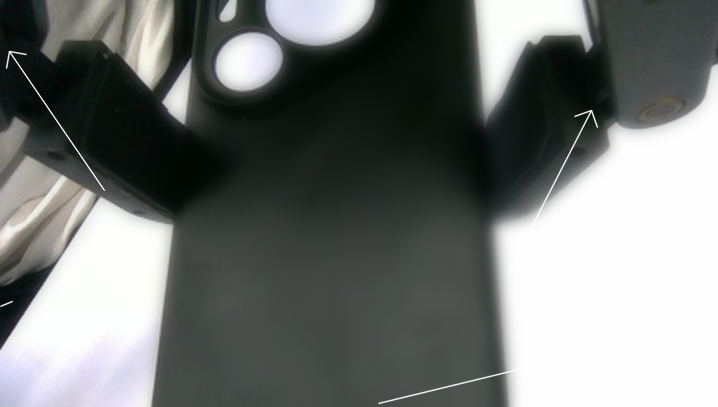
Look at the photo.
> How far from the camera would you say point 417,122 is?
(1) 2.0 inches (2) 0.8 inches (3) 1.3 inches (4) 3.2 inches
4
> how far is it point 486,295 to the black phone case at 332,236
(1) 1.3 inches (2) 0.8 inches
1
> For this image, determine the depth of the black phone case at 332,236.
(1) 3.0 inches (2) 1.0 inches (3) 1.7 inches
1
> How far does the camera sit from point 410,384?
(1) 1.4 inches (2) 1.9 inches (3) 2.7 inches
3
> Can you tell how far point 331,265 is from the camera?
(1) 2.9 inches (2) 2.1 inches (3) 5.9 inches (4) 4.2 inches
1
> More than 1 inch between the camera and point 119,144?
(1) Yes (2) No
1
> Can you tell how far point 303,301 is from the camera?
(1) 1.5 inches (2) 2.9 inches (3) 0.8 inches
2
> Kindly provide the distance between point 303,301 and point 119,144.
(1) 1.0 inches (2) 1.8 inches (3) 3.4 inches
2
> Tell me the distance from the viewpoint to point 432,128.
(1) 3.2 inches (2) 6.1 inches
1
